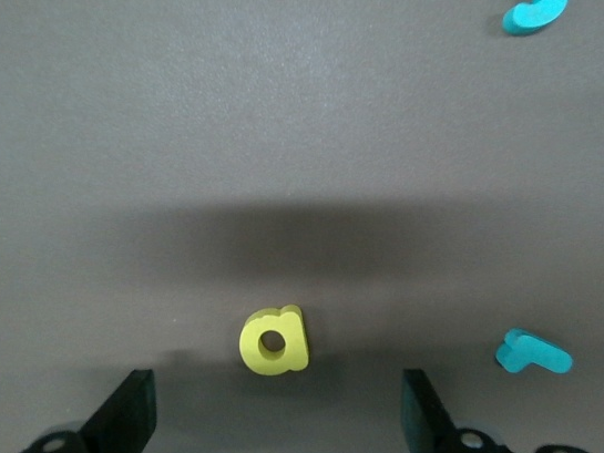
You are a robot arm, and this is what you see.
Straight-line distance, the surface at x=316, y=40 to the surface at x=318, y=124?
[A] 30 mm
[B] 15 mm
-> A
Now find how far the surface at x=553, y=31 is from the surface at x=518, y=158.
[A] 84 mm
[B] 148 mm
[C] 48 mm
[D] 27 mm
-> C
How far off is the surface at x=546, y=18 from the surface at x=581, y=264?
[A] 187 mm
[B] 94 mm
[C] 66 mm
[D] 132 mm
-> B
depth of the surface at x=553, y=31
[A] 287 mm
[B] 154 mm
[C] 83 mm
-> B
